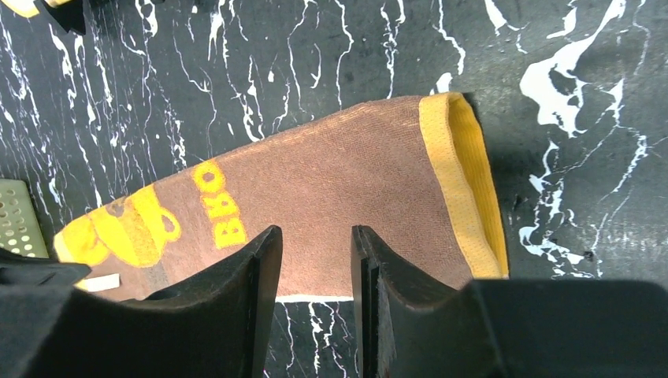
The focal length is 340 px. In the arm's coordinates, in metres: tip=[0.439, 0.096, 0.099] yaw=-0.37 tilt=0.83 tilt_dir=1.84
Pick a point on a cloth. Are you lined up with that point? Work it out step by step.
Cloth: pixel (381, 167)
Going straight down, the gripper lands at: (383, 196)
Gap right in the image ≈ -0.001 m
Gap up in the image ≈ 0.018 m
Image right, in the arm's axes = (cos(yaw), sin(yaw)) = (cos(-0.37), sin(-0.37)) = (0.932, -0.362)
Image up, in the arm's axes = (-sin(yaw), cos(yaw)) = (0.362, 0.932)
Move = gap right × image right + gap up × image up = -0.001 × (0.932, -0.362) + 0.018 × (0.362, 0.932) = (0.006, 0.017) m
Goal = tip + move = (0.439, 0.096) + (0.006, 0.017) = (0.445, 0.113) m
Distance to move = √(0.006² + 0.017²) = 0.018 m
Lined up (within 0.02 m)? 0.018 < 0.02, so yes
